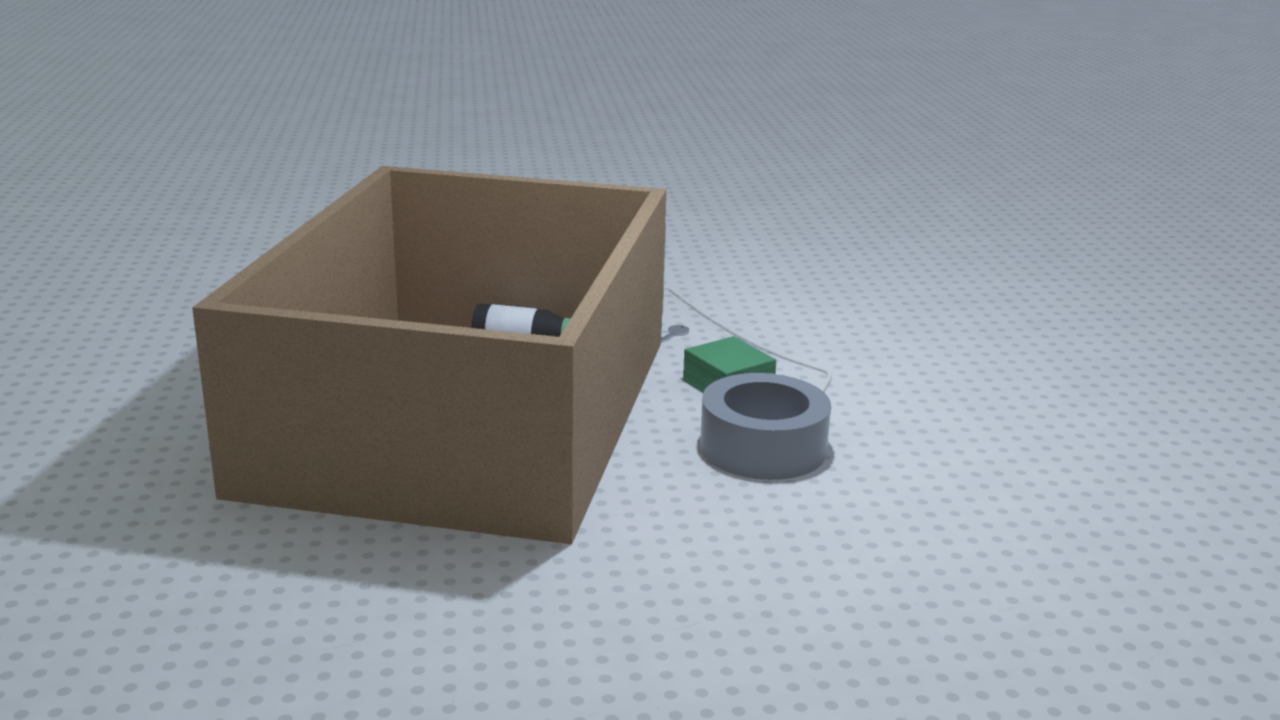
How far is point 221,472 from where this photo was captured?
106.8 centimetres

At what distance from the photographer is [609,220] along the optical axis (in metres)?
1.33

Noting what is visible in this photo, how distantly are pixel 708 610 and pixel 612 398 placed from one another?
0.812 feet

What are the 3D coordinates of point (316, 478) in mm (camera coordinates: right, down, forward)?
(-258, 95, 1053)

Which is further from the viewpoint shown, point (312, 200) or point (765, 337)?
point (312, 200)

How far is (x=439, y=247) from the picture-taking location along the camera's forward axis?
1.38 meters

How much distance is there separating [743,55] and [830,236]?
1.15 metres

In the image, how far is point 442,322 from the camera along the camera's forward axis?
1.41 m

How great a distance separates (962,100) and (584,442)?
163.7 centimetres

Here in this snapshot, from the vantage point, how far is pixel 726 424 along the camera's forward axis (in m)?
1.13

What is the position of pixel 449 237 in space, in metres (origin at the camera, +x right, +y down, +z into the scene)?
(-0.198, -0.127, 1.371)

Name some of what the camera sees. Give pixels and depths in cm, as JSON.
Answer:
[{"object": "box", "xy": [723, 361], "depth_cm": 126.8}]

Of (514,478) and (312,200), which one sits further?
(312,200)

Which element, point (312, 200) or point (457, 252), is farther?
point (312, 200)

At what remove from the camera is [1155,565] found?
1026mm

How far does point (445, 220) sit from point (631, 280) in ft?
0.92

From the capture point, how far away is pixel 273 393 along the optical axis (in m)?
1.03

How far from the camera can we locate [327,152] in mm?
2019
